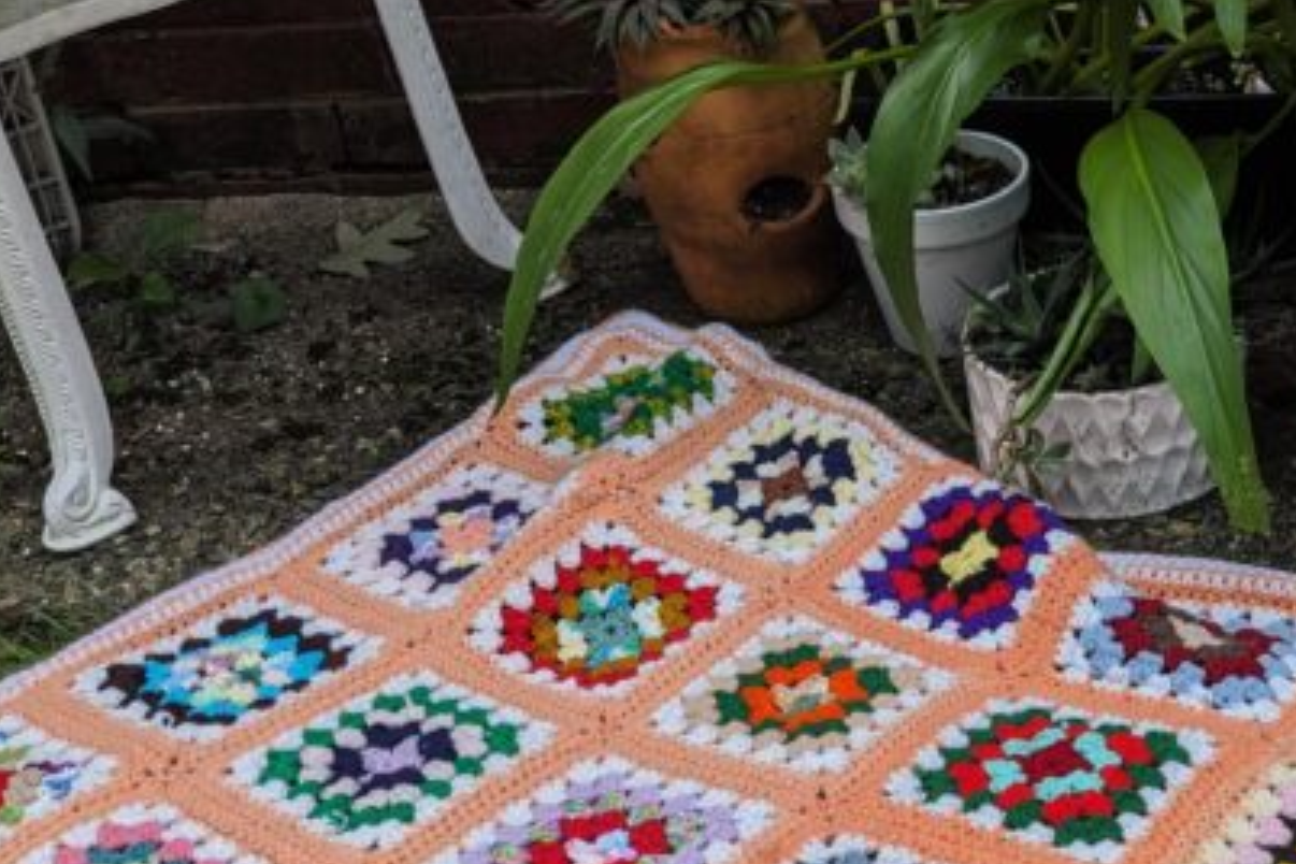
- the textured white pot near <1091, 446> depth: 1.7 meters
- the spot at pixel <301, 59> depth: 2.2 meters
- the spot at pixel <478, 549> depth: 1.8 meters
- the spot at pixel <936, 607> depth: 1.7 meters
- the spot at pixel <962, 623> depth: 1.7 meters
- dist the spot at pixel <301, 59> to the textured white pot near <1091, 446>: 0.8 meters
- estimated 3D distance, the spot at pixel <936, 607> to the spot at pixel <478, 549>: 0.3 meters
